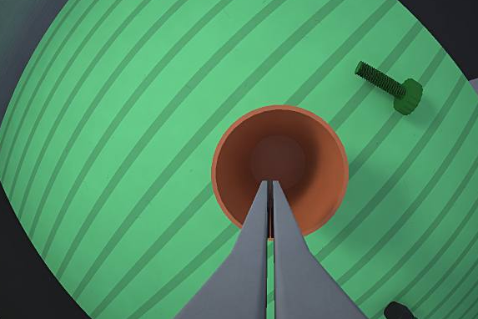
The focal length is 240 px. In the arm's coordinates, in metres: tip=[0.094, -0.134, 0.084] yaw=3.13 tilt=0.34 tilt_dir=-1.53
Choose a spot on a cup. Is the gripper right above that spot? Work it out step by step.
Cup: pixel (283, 159)
Where the gripper would land: (272, 168)
Gap right in the picture ~ 0.011 m
Gap up in the picture ~ 0.009 m
Picture right, in the arm's axes = (cos(yaw), sin(yaw)) = (cos(3.13), sin(3.13)) = (-1.000, 0.012)
Picture up, in the arm's axes = (-sin(yaw), cos(yaw)) = (-0.012, -1.000)
Move = gap right * picture right + gap up * picture up = 0.011 * (-1.000, 0.012) + 0.009 * (-0.012, -1.000) = (-0.011, -0.009) m
New position = tip + move = (0.094, -0.134) + (-0.011, -0.009) = (0.083, -0.143) m
Distance to move = sqrt((-0.011)**2 + (-0.009)**2) = 0.014 m
Lined up (within 0.02 m)? 0.014 < 0.02, so yes
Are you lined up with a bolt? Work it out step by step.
Bolt: pixel (403, 93)
Where the gripper would land: (272, 168)
Gap right in the picture ~ 0.134 m
Gap up in the picture ~ 0.074 m
Picture right, in the arm's axes = (cos(yaw), sin(yaw)) = (cos(3.13), sin(3.13)) = (-1.000, 0.012)
Picture up, in the arm's axes = (-sin(yaw), cos(yaw)) = (-0.012, -1.000)
Move = gap right * picture right + gap up * picture up = 0.134 * (-1.000, 0.012) + 0.074 * (-0.012, -1.000) = (-0.135, -0.072) m
New position = tip + move = (0.094, -0.134) + (-0.135, -0.072) = (-0.041, -0.206) m
Distance to move = sqrt((-0.135)**2 + (-0.072)**2) = 0.153 m
Lined up (within 0.02 m)? 0.153 >= 0.02, so no
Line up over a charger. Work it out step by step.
Charger: pixel (399, 315)
Where the gripper would land: (272, 168)
Gap right in the picture ~ 0.156 m
Gap up in the picture ~ -0.184 m
Picture right, in the arm's axes = (cos(yaw), sin(yaw)) = (cos(3.13), sin(3.13)) = (-1.000, 0.012)
Picture up, in the arm's axes = (-sin(yaw), cos(yaw)) = (-0.012, -1.000)
Move = gap right * picture right + gap up * picture up = 0.156 * (-1.000, 0.012) + (-0.184) * (-0.012, -1.000) = (-0.154, 0.186) m
New position = tip + move = (0.094, -0.134) + (-0.154, 0.186) = (-0.060, 0.052) m
Distance to move = sqrt((-0.154)**2 + 0.186**2) = 0.241 m
Lined up to begin with (within 0.02 m)? 0.241 >= 0.02, so no
